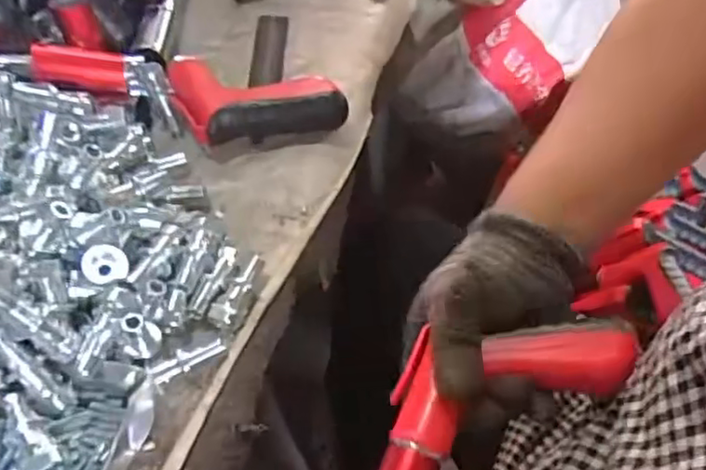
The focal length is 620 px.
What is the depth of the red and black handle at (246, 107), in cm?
48.4
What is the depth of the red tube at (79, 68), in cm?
46.4
